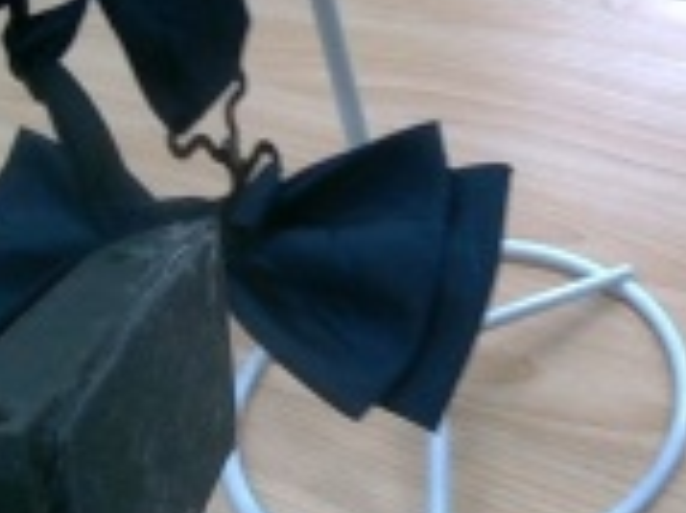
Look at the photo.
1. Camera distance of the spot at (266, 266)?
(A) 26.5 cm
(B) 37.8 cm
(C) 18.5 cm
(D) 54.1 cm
C
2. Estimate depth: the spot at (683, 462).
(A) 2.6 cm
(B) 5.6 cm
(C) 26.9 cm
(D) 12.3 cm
C
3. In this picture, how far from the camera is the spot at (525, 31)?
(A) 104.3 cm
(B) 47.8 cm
B
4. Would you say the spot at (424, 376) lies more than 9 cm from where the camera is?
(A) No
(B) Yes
B
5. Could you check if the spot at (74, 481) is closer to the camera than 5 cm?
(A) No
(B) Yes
A
